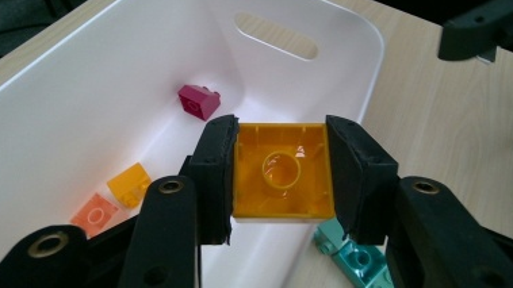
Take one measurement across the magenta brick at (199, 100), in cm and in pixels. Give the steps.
Physical size ≈ 4.5 cm
Edges: (178, 90), (216, 109)
Apparent size = √((216 - 178)² + (109 - 90)²) = 42 px
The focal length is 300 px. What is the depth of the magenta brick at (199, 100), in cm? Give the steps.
Depth = focal length × physical size / apparent size = 300 × 4.5 / 42 = 32.1 cm
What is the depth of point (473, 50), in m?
0.12
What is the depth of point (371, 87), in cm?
17.5
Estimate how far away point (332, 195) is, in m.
0.09
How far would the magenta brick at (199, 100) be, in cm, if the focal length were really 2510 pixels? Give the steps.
Depth = focal length × physical size / apparent size = 2510 × 4.5 / 42 = 268.9 cm
